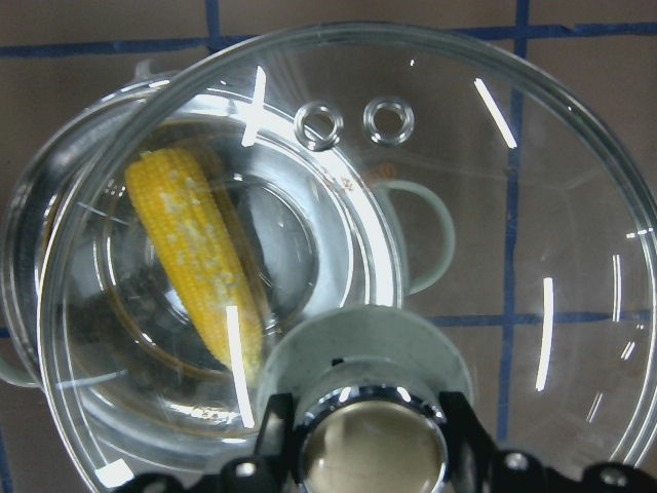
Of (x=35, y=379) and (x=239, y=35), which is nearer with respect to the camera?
(x=35, y=379)

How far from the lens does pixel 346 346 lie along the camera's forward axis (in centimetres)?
14.6

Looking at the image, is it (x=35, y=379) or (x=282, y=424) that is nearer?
(x=282, y=424)

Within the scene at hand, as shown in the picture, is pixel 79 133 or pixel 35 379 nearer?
pixel 79 133

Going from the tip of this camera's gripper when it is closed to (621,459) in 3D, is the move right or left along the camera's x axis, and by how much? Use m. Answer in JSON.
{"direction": "right", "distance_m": 0.105}

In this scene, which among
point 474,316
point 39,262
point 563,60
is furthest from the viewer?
point 474,316

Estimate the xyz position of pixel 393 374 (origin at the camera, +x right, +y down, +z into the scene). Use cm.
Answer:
(1.8, 3.7, 13.6)

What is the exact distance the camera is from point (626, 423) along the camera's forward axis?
0.191 metres

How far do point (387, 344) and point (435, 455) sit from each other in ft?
0.112

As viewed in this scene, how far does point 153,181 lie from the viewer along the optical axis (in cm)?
30.9

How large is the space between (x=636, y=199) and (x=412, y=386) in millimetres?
113

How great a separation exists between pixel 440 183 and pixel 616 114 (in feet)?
0.496

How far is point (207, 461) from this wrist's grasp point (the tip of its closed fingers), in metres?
0.112

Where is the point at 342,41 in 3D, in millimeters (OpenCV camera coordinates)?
(4, -73, 170)

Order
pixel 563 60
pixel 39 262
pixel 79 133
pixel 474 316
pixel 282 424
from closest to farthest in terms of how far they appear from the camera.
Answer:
pixel 282 424
pixel 79 133
pixel 39 262
pixel 563 60
pixel 474 316

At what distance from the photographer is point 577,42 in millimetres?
373

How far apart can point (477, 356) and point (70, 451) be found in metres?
0.339

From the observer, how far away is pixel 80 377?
0.194m

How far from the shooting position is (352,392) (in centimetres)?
12.8

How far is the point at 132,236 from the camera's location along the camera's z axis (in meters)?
0.307

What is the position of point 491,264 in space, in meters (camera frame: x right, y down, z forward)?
(0.139, 0.016, 0.413)

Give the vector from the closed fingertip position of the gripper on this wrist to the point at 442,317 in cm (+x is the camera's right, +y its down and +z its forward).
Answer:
(8.8, 0.6, 26.4)

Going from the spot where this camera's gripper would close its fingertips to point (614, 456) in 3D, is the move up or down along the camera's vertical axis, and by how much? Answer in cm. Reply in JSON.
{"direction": "down", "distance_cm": 2.7}

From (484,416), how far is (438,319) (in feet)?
0.347

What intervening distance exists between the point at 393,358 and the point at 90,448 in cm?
13.5

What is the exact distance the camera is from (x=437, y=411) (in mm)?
130

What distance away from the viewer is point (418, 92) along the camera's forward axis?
0.361m
